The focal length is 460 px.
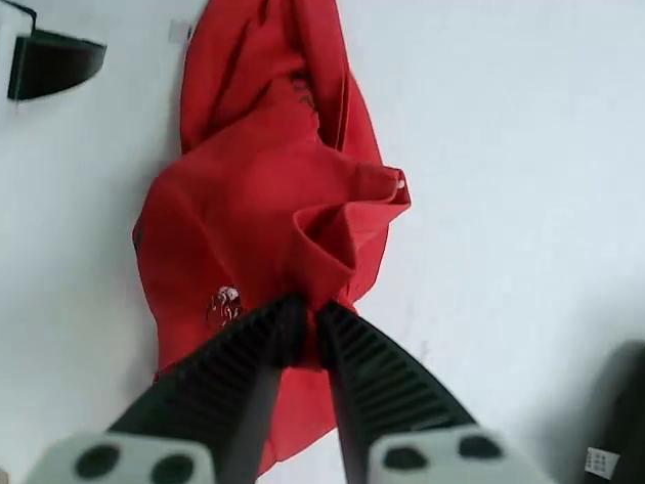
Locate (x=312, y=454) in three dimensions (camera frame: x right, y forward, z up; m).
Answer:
(-0.005, 0.264, -0.121)

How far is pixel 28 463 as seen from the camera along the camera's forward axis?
0.26 metres

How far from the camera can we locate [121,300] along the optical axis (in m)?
0.26

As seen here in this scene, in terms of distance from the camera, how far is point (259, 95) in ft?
0.83

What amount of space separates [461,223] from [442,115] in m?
0.06

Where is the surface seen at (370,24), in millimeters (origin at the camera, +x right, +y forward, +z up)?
(27, 262, 124)

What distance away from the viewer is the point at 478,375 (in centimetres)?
26.7

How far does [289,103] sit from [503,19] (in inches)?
5.38

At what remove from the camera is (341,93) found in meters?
0.25

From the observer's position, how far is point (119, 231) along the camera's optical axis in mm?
257

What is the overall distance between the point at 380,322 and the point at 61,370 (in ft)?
0.58

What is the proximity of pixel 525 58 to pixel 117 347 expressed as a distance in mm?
284

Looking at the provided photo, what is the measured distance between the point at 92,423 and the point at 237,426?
0.718 feet

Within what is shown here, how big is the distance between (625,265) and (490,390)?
4.27 inches

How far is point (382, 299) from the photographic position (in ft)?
0.87

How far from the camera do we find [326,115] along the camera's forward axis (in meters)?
0.25

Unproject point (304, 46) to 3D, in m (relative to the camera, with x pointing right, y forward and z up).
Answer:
(-0.010, 0.252, 0.106)

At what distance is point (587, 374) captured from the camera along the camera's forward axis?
27.0 cm
